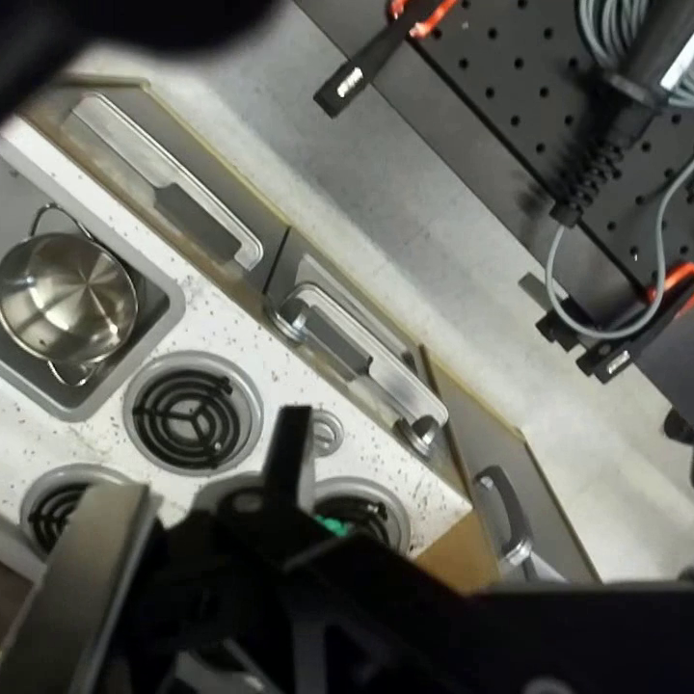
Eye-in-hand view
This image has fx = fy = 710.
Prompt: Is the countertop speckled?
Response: Yes, the countertop has dark specks on it.

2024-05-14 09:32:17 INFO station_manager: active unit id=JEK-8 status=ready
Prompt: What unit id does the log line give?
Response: The unit id in the log line is JEK-8.

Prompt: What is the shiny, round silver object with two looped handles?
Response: A metal pot.

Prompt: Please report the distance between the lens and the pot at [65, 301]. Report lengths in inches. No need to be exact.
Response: Roughly 26 inches.

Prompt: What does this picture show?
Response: It shows a tilted view from above of a toy-like kitchen counter with a sink and stove burners, with dark gripper parts in the foreground and black perforated equipment off to one side.

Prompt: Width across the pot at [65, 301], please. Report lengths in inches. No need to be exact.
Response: Roughly 5 inches.

